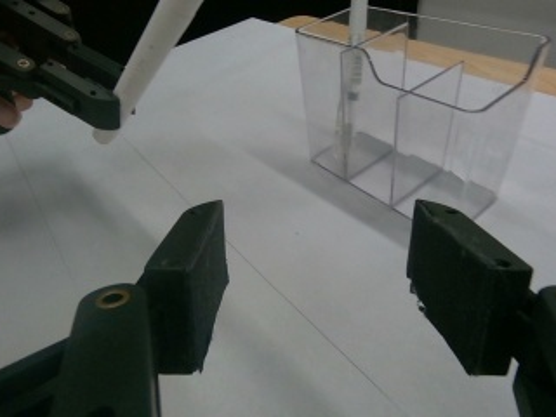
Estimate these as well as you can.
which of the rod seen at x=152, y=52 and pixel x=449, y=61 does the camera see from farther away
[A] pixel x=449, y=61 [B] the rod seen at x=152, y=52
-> A
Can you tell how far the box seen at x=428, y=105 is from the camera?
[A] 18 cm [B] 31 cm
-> A
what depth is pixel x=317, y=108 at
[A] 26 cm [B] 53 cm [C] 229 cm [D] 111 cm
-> A
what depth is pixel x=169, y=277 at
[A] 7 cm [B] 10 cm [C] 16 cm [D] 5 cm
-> A
